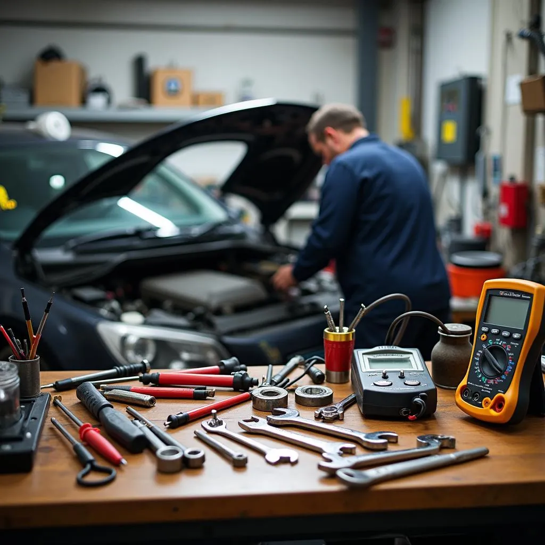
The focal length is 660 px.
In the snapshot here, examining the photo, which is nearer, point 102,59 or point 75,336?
point 75,336

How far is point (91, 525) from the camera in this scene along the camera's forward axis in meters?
1.00

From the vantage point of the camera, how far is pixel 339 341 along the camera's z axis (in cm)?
150

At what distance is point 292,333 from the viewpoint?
7.99ft

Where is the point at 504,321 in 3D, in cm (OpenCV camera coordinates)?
(45, 9, 127)

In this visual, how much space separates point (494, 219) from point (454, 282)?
82 cm

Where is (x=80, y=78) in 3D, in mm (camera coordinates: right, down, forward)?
(-1736, -1756, 6004)

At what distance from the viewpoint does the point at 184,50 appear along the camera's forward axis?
639 cm

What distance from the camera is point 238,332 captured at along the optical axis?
95.0 inches

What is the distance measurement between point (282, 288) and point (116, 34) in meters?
4.52

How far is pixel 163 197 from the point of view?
3.39 m

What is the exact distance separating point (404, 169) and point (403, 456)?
5.19 ft

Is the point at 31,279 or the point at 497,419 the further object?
the point at 31,279

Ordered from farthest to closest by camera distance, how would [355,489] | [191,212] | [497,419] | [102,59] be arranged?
[102,59], [191,212], [497,419], [355,489]

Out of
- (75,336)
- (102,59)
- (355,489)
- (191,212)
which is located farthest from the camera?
(102,59)

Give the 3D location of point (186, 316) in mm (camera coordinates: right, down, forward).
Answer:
(-345, 177, 2645)

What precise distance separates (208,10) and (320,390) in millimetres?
5713

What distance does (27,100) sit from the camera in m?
5.77

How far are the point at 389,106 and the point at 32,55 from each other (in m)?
3.51

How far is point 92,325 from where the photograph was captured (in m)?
2.24

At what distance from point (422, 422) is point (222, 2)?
589cm

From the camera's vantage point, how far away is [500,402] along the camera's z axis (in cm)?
123

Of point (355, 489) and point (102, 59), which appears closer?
point (355, 489)
